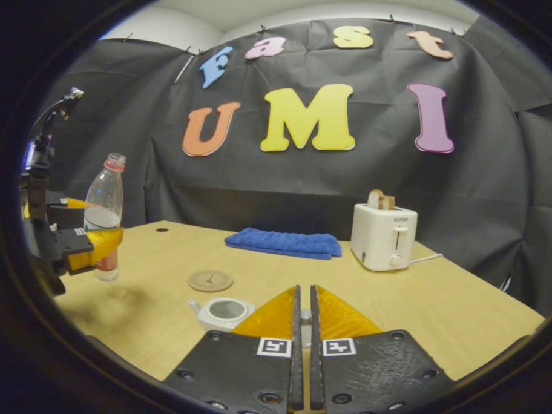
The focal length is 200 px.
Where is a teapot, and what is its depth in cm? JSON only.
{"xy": [222, 311], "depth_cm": 19.8}
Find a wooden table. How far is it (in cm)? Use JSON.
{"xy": [451, 317], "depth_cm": 22.0}
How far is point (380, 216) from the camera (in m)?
0.438
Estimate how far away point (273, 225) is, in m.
0.786
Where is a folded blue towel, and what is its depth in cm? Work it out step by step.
Location: (281, 243)
Endpoints: (224, 239), (341, 248)
Apparent size = √((341 − 224)² + (248 − 239)²) = 117 px
True size ≈ 38.4 cm
Depth = focal length × true size ÷ apparent size = 200 × 38.4 ÷ 117 = 65.6 cm
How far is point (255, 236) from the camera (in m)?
0.688
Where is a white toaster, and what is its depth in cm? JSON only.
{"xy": [383, 237], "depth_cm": 43.9}
